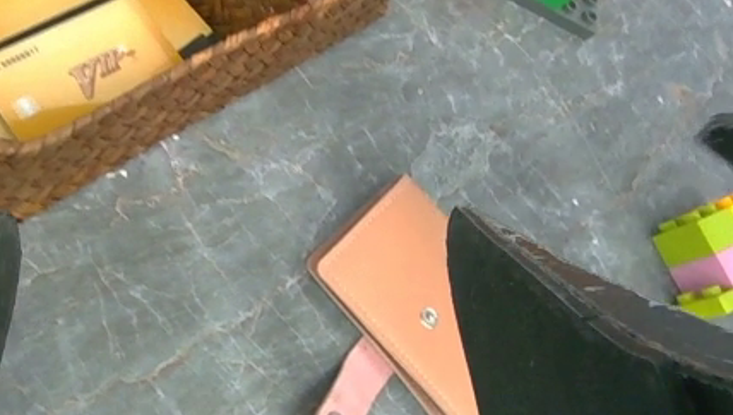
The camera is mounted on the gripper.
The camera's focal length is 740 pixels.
Depth reading at the spot at pixel <548, 150>, in mm?
=> 448
For the spot at pixel <194, 186> and the spot at pixel <7, 372>, which is farther from the camera?
=> spot at pixel <194, 186>
Camera-to-spot at pixel <24, 54> range, in mm?
=> 290
Using depth, how far is the spot at pixel <194, 186> from the spot at pixel <7, 372>, in mm?
=> 111
Not the pixel distance, the real one: how far is the spot at pixel <548, 150> from the spot at pixel <401, 79>, in mm?
=> 99
Let me know the depth of the spot at pixel <442, 18>. Use mm.
=> 443
